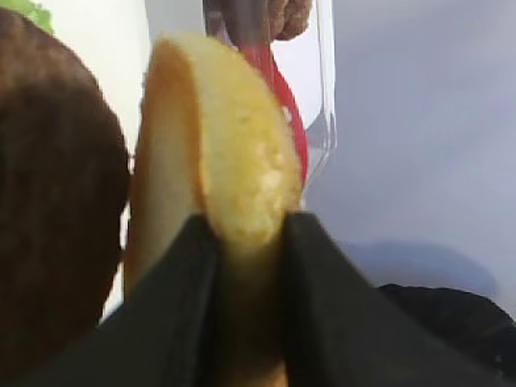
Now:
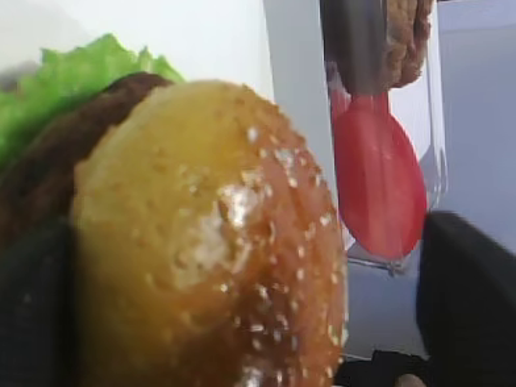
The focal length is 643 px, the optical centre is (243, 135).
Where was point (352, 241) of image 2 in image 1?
hidden
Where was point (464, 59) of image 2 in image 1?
[366, 23]
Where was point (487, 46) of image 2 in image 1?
[389, 10]
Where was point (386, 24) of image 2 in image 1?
out of view
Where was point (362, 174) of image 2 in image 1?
hidden
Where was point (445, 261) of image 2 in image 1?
on the gripper
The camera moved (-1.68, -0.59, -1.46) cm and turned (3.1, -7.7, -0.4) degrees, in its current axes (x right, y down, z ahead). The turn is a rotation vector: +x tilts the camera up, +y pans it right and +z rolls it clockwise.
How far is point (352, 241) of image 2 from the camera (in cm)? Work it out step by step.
Same point in image 1: hidden, so can't triangulate
Depth by eye ≈ 34.6 cm
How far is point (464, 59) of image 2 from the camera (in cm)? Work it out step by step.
Same point in image 1: (366, 23)
Lens distortion: small
Without the rotation = (366, 23) rotated by (-3.1, 7.7, 0.4) degrees = (458, 56)
Parallax in x = 458 - 464 = -6 px, too small to triangulate
Depth by eye ≈ 161.3 cm
